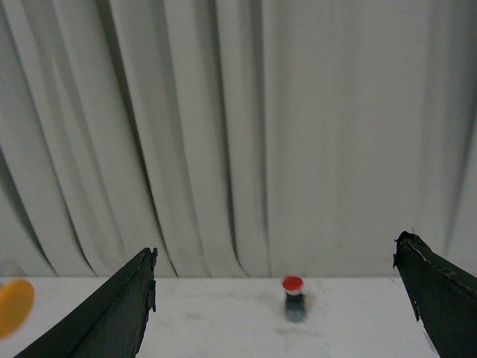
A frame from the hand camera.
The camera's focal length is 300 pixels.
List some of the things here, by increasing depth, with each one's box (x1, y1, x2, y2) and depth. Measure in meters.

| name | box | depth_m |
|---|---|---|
| small jar with red lid | [282, 276, 306, 322] | 0.526 |
| white curtain | [0, 0, 477, 277] | 0.555 |

